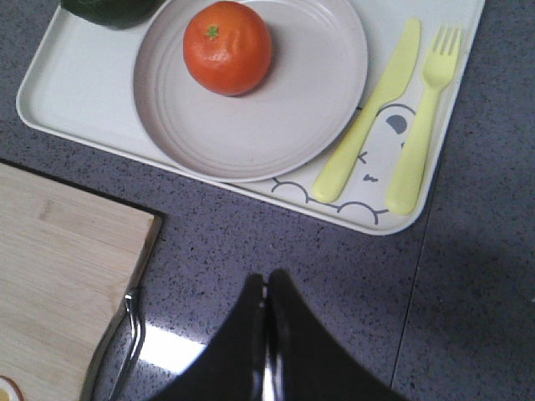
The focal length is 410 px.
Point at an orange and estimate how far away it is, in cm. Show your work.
Position in the image: (227, 47)
Edge pixels: (183, 48), (272, 48)
Apparent size = 272 - 183 = 89 px
True size ≈ 7.0 cm
Distance from the camera = focal length · true size / apparent size = 410 · 7.0 / 89 = 32.2 cm
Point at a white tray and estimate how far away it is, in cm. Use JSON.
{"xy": [76, 100], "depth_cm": 39.3}
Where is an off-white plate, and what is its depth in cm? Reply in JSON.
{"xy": [276, 125], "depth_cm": 35.0}
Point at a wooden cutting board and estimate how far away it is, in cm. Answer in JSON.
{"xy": [58, 276], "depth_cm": 33.8}
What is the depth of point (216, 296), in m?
0.327
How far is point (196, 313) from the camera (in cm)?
32.7
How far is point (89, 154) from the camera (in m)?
0.378
